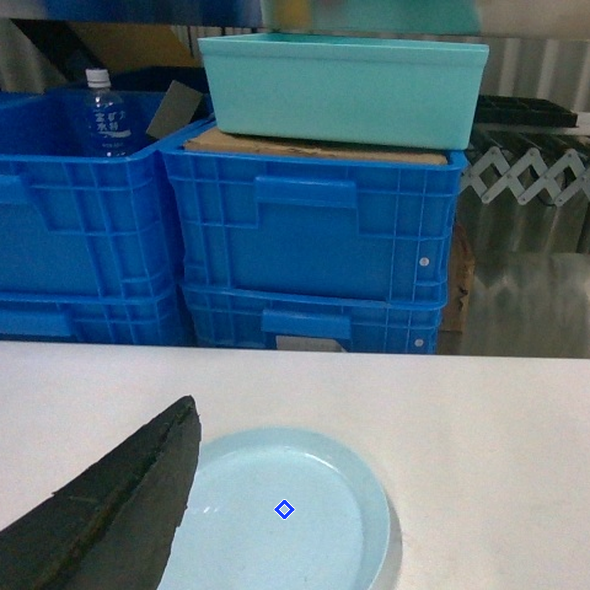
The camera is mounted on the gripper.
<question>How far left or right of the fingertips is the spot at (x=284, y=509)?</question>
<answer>6.8 cm left</answer>
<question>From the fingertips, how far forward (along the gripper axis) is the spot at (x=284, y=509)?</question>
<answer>about 17.0 cm</answer>
